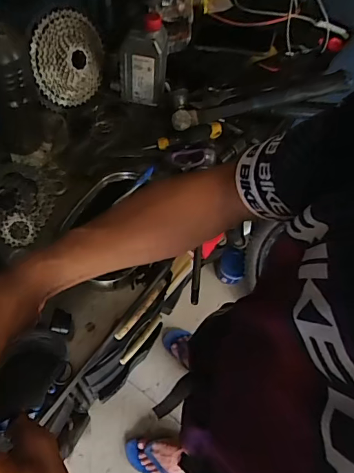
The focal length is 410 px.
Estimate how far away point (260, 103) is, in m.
0.740
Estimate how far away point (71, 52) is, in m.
0.755
